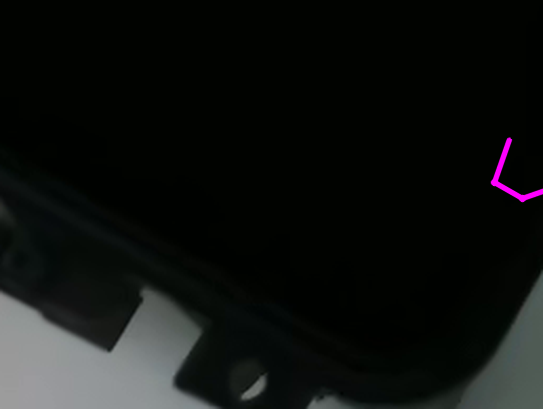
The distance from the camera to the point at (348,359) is 18 centimetres.
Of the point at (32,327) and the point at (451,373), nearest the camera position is the point at (451,373).
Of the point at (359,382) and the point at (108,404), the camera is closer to the point at (359,382).
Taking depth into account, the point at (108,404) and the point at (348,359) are 11 centimetres apart.
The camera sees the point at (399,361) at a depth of 18 centimetres.
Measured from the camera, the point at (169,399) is 28 centimetres away.
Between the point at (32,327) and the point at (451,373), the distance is 13 centimetres.
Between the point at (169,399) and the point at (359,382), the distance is 11 centimetres.
